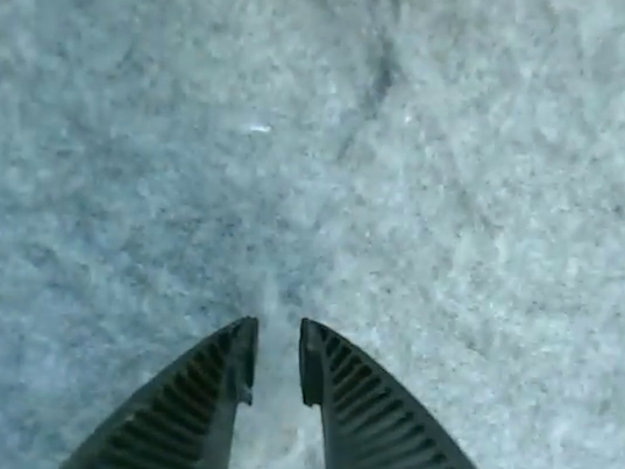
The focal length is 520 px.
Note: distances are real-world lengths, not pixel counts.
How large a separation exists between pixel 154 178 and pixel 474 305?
89 mm

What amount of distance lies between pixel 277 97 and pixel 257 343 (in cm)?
6.2

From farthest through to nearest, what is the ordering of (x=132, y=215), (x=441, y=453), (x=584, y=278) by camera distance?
(x=584, y=278) → (x=132, y=215) → (x=441, y=453)

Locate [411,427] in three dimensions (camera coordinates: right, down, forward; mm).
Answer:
(17, 34, 92)

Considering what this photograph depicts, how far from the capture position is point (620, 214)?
0.149m

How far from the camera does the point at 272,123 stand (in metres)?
0.134

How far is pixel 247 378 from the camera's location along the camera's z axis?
113mm

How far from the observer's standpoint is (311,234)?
0.437ft

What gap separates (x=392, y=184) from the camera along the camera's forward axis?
0.138 m

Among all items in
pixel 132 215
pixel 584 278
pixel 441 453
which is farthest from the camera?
pixel 584 278

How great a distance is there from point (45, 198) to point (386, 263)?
0.084 metres

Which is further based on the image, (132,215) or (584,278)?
(584,278)

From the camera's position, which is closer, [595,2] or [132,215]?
[132,215]

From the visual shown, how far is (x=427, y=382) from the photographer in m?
0.137

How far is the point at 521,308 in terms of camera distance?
142mm

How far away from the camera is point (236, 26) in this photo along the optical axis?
0.441 feet

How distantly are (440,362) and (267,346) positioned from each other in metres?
0.046

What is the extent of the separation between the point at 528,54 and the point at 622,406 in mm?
101

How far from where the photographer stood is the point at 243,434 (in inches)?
5.03

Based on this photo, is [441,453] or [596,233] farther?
[596,233]

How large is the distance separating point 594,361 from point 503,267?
0.037m

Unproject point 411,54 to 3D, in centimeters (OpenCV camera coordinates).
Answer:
(2.7, -4.8, 14.1)

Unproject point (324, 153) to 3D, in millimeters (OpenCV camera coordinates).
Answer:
(3, -21, 135)
